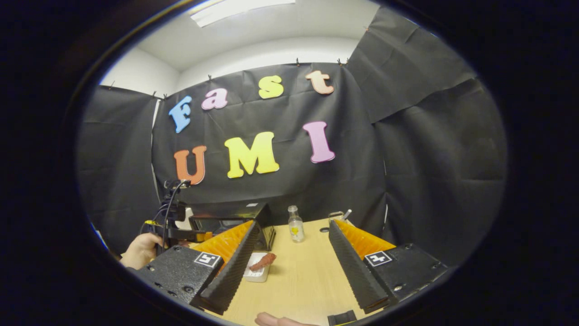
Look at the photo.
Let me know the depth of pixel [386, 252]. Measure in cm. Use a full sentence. The distance from the camera to pixel [386, 252] is 6.2 cm.
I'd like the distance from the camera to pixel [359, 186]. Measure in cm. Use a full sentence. The image puts pixel [359, 186] at a depth of 88.8 cm.
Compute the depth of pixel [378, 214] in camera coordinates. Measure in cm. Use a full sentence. Pixel [378, 214] appears at a camera distance of 86.6 cm.
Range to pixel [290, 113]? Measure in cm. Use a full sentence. The estimated depth of pixel [290, 113] from the camera is 95.1 cm.
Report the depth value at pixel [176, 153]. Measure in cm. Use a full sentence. Pixel [176, 153] is at a depth of 88.5 cm.
